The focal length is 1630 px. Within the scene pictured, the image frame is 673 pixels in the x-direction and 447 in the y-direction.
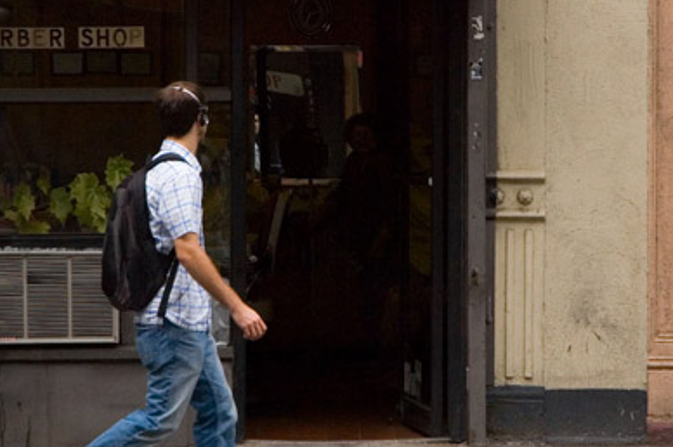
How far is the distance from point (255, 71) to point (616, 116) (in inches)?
145

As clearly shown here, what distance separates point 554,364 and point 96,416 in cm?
241

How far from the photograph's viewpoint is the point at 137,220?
663 centimetres

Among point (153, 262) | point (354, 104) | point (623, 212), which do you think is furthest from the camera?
point (354, 104)

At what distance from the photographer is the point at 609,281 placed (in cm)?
852

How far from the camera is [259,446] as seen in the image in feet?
28.7

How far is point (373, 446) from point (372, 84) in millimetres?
3658

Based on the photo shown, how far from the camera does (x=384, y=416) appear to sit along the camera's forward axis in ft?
31.3

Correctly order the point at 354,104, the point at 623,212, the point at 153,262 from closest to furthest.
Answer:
the point at 153,262 → the point at 623,212 → the point at 354,104

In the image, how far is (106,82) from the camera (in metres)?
8.61

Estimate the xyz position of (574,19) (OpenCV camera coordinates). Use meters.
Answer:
(1.24, -1.06, 8.41)

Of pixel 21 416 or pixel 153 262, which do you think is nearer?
pixel 153 262

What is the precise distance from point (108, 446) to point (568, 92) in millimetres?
3207

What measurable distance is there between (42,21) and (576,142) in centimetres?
287

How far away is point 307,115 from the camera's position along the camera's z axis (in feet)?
37.8

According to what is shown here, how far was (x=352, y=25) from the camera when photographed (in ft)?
37.3

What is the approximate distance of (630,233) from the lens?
851 centimetres

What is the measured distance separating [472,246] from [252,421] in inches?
72.2

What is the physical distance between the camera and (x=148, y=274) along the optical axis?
21.6 ft

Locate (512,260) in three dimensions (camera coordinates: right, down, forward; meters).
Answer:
(0.92, 0.20, 8.53)

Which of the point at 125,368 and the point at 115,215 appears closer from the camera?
the point at 115,215

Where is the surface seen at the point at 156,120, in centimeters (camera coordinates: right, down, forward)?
(-95, -55, 863)

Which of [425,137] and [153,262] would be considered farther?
[425,137]
